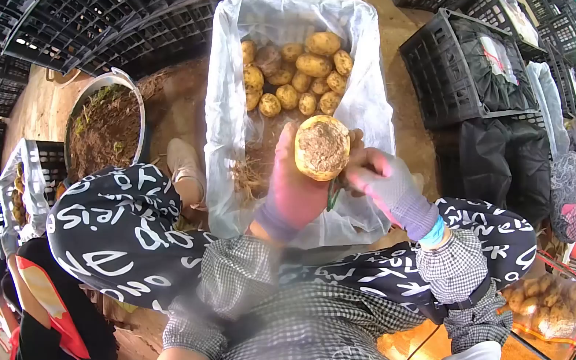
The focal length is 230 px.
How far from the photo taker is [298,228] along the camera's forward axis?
0.287 meters

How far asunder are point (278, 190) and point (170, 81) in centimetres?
67.2

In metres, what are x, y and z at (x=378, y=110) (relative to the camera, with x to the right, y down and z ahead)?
(0.172, -0.134, 0.393)

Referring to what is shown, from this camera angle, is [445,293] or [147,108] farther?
[147,108]

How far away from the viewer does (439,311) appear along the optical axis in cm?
24.5

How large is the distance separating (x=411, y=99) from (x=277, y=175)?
2.171 feet

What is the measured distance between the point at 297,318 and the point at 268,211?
162 mm

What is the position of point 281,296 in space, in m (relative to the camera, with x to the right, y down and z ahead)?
(-0.012, 0.185, 0.325)

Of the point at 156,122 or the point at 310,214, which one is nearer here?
the point at 310,214

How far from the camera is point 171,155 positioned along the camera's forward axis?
61.0cm

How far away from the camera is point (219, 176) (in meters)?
0.388

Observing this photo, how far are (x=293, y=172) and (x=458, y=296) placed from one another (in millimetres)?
280

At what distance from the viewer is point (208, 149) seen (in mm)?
380

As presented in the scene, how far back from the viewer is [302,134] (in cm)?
24.6

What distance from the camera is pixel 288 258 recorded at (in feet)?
1.586

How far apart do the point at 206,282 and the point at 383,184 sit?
0.860 feet

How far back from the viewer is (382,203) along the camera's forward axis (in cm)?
25.1

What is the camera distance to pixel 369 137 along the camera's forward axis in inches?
16.60

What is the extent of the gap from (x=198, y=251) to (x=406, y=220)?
291mm

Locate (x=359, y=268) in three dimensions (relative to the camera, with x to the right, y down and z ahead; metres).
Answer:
(0.125, 0.155, 0.362)
